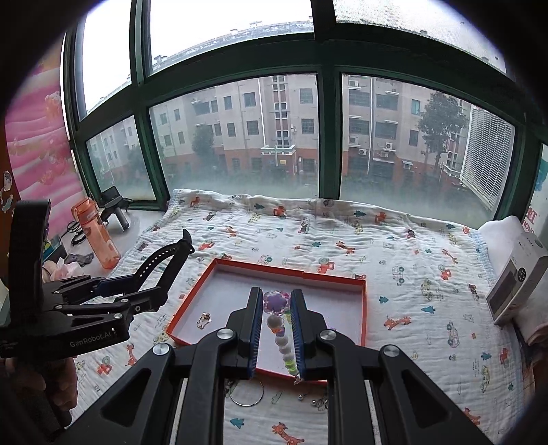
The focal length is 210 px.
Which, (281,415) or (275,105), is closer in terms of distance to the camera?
(281,415)

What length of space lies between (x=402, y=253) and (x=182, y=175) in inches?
28.41

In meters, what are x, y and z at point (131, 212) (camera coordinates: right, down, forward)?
(-0.645, -0.111, 0.785)

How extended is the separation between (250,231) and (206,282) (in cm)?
18.3

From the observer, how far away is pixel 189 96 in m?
0.491

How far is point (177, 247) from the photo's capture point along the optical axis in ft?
0.693

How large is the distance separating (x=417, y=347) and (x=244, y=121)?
0.641 m

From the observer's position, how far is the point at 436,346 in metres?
0.236

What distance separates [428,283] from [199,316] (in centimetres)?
45.2

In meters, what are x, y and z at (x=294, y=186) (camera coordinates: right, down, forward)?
(0.056, -0.143, 0.588)

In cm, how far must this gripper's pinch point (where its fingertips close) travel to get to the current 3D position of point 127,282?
17.8

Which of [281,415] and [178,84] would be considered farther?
[178,84]

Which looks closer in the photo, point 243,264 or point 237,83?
point 243,264

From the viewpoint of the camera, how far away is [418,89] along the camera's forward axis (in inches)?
12.70

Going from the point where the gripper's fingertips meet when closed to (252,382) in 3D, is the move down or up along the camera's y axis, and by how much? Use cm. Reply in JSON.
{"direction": "down", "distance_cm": 16.9}

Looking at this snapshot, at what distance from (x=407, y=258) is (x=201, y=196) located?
1.997ft

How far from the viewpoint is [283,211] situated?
0.581 metres

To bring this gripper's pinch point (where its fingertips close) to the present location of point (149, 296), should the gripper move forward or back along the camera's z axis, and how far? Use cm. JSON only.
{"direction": "forward", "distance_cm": 3.2}

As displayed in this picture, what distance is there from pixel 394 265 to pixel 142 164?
909 millimetres

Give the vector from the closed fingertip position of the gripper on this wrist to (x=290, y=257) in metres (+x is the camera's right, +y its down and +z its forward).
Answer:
(0.033, 0.007, 0.318)

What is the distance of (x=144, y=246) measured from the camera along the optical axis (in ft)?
1.723

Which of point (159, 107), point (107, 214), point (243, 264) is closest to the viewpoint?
point (243, 264)

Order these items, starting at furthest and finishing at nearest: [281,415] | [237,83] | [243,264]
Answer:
[237,83] > [243,264] > [281,415]

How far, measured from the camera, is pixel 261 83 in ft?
1.414

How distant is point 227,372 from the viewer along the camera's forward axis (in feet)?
0.201

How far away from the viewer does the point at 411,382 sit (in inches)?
1.76

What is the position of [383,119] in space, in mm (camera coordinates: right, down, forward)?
(263, -284, 405)
